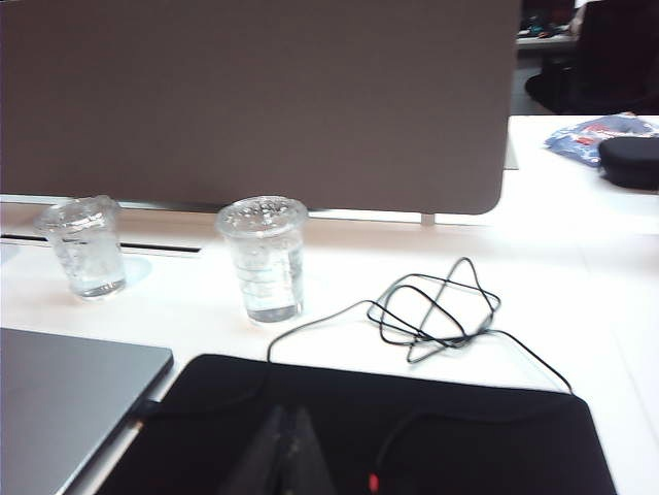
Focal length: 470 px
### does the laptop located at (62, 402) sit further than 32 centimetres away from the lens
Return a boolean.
True

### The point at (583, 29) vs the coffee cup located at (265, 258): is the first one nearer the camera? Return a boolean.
False

